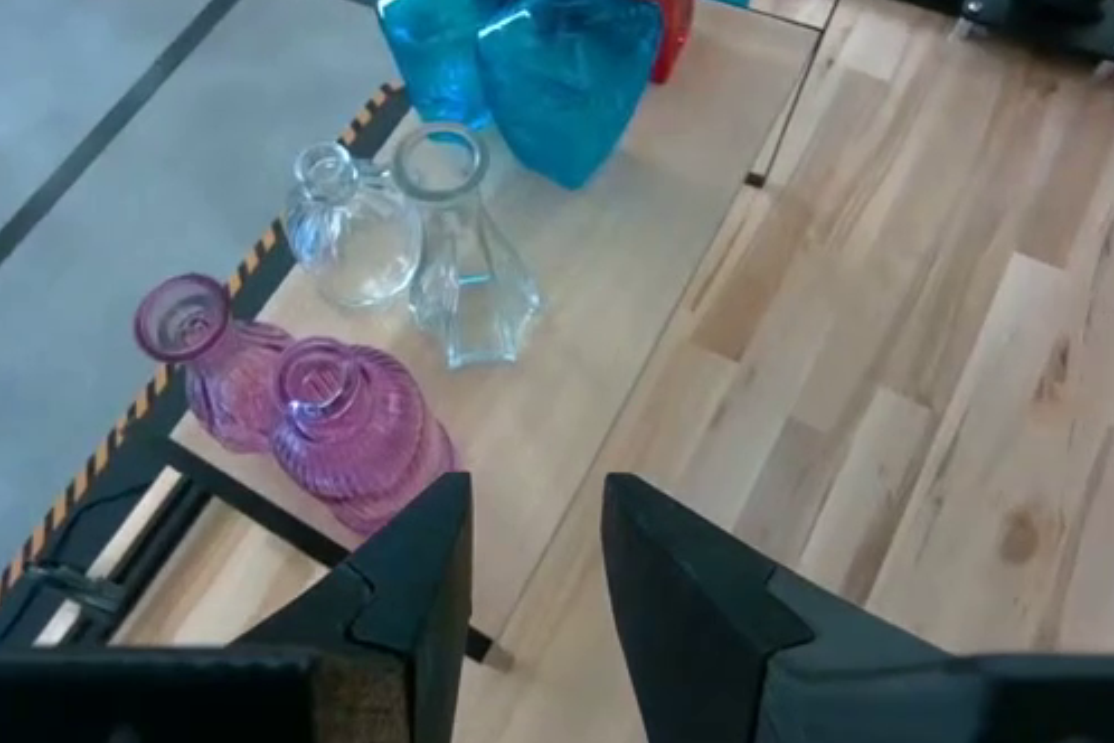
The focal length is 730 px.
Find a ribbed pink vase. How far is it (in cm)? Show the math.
Position in the image: (365, 453)
Opposite edges: (296, 482), (407, 371)
Size in the image = sqrt((407 - 296)^2 + (482 - 371)^2) = 157 px
True size ≈ 5.7 cm
Depth = focal length * true size / size in the image = 730 * 5.7 / 157 = 26.5 cm
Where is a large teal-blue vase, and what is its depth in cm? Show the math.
Position in the image: (569, 45)
Opposite edges: (487, 24), (635, 103)
Size in the image = sqrt((635 - 487)^2 + (103 - 24)^2) = 168 px
True size ≈ 8.1 cm
Depth = focal length * true size / size in the image = 730 * 8.1 / 168 = 35.2 cm
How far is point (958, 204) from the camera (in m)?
0.54
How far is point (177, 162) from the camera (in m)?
1.74
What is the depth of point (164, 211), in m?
1.69
